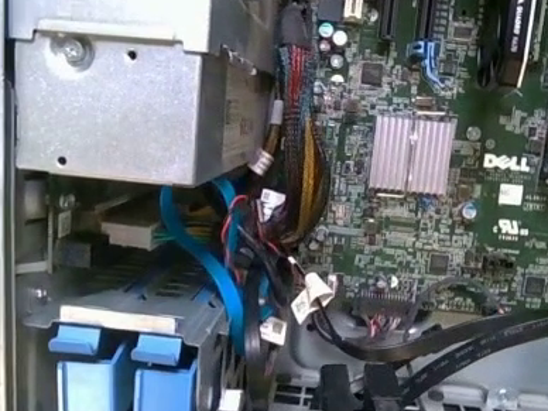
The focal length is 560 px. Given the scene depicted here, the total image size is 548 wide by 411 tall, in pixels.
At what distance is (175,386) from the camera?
0.208m

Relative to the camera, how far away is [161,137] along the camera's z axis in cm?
18.4

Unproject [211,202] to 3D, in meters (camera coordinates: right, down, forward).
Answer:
(-0.029, -0.001, 0.266)

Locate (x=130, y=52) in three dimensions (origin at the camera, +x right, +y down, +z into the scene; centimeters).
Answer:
(-4.6, -4.9, 18.2)

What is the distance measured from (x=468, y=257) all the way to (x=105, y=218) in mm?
201

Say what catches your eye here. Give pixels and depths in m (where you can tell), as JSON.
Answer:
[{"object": "green motherboard", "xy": [478, 170], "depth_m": 0.311}, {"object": "black flat cable", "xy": [478, 341]}, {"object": "silver power supply", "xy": [126, 24], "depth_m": 0.178}, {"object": "perforated grey panel", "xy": [492, 410], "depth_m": 0.337}, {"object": "blue flat cable", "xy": [212, 270]}]

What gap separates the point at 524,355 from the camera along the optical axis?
339mm

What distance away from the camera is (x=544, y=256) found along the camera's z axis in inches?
12.40

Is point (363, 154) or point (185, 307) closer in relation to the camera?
point (185, 307)

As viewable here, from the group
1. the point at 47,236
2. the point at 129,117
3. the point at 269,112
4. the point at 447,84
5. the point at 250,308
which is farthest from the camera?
the point at 269,112

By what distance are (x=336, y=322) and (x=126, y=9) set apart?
0.760ft

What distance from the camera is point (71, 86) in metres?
0.186

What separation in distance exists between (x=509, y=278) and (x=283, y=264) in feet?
0.471

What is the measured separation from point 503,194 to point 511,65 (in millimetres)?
99

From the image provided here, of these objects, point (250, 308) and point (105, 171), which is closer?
point (105, 171)

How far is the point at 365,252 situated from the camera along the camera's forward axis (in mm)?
328

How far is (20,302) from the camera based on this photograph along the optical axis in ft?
0.689

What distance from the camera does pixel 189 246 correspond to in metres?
0.260
